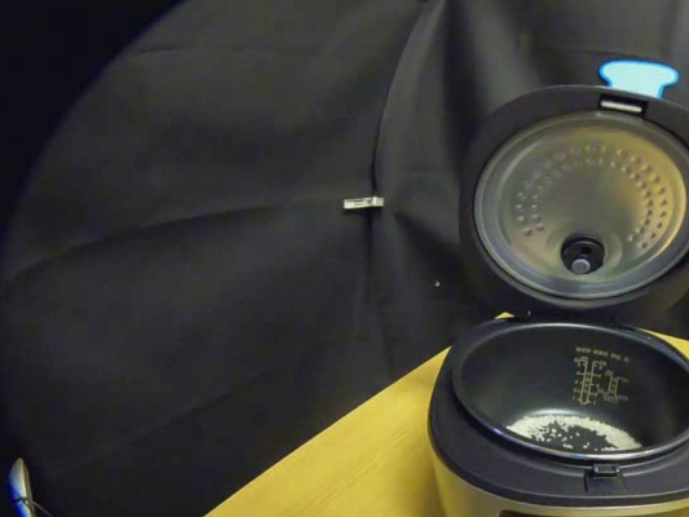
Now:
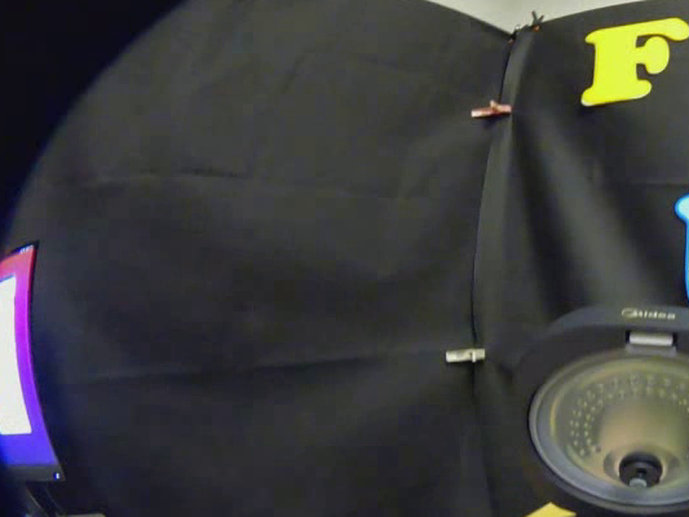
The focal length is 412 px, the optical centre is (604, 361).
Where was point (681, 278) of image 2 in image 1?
hidden
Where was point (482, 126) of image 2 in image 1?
[416, 0]
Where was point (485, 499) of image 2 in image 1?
[381, 356]
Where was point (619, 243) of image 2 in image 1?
hidden
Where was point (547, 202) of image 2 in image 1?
[467, 60]
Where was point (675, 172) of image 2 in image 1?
[604, 42]
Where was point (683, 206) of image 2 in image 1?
[607, 68]
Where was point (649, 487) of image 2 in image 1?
[591, 274]
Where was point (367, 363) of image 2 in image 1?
[267, 215]
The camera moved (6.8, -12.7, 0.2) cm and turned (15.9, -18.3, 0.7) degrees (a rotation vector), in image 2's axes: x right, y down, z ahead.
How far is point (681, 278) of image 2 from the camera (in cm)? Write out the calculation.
In image 1: hidden, so can't triangulate
Depth ≈ 82.4 cm
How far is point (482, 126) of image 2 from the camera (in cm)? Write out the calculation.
In image 1: (416, 0)
Lens distortion: too large to triangulate
Depth ≈ 89.4 cm
